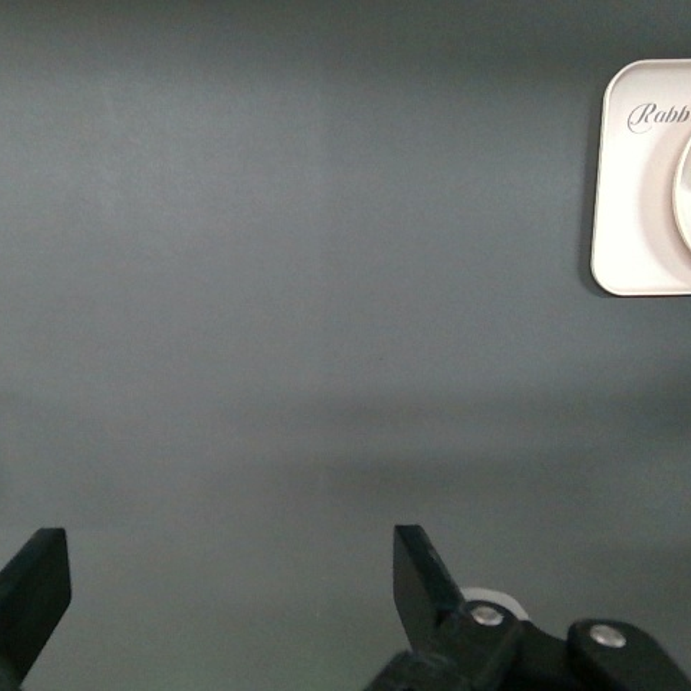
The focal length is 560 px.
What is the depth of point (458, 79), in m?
0.53
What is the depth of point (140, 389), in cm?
58.1
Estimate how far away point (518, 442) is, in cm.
58.8
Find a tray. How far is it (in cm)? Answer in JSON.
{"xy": [629, 216], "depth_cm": 54.9}
